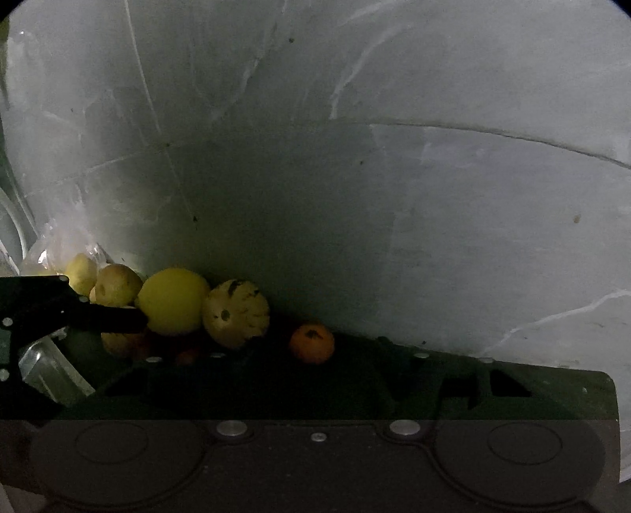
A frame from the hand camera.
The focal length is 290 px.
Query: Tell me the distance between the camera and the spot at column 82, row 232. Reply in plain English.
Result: About 286 mm.
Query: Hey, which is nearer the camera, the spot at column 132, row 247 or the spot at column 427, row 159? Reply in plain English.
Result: The spot at column 427, row 159 is closer to the camera.
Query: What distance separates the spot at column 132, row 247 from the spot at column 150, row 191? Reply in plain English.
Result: It's about 88 mm.
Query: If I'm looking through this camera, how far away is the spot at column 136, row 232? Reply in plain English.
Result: Looks like 247 mm.
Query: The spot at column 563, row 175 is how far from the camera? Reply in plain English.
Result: Roughly 97 mm.
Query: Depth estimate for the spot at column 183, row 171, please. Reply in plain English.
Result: 183 mm from the camera.
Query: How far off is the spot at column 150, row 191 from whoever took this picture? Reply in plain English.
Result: About 209 mm.
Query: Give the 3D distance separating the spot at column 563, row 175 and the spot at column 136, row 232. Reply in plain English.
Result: ~331 mm
